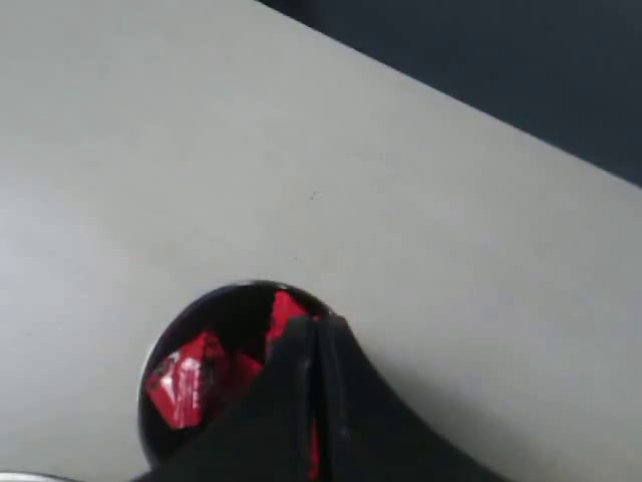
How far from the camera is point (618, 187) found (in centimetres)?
26.1

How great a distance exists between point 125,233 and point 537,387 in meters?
0.204

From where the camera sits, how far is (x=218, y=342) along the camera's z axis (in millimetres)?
146

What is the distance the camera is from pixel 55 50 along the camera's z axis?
30.2 cm

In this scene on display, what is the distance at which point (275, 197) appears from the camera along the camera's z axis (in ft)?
0.844

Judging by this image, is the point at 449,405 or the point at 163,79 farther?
the point at 163,79

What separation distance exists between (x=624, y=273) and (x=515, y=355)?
0.071 meters

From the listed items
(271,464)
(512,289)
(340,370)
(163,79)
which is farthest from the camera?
(163,79)

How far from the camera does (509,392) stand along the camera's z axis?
8.48 inches

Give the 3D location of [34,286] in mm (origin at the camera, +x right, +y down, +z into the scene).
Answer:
(-134, 31, 235)

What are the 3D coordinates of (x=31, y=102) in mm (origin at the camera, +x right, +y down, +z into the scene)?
(-164, -67, 284)

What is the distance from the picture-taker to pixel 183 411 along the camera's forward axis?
0.134 metres

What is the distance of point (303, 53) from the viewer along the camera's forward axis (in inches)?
11.87

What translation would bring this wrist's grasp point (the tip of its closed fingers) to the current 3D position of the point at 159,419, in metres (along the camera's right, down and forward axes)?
(-0.045, 0.024, 0.021)

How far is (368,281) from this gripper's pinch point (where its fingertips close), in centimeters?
11.9

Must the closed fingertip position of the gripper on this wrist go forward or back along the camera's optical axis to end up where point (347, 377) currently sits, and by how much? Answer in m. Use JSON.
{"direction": "back", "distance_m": 0.033}

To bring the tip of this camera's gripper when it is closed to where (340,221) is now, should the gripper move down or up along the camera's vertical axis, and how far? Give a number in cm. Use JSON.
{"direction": "up", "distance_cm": 3.1}

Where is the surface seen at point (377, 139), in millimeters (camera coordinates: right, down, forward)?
(32, -45, 274)

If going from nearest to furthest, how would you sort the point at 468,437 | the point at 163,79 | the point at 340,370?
the point at 340,370 → the point at 468,437 → the point at 163,79

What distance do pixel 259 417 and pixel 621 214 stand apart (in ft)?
0.801

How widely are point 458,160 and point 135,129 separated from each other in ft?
0.585

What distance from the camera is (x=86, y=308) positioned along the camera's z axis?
231mm

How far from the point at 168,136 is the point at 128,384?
5.15 inches

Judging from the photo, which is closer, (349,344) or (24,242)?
(349,344)

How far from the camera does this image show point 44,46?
0.996 feet

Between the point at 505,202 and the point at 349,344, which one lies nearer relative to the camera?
the point at 349,344

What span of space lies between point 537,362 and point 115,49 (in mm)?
287
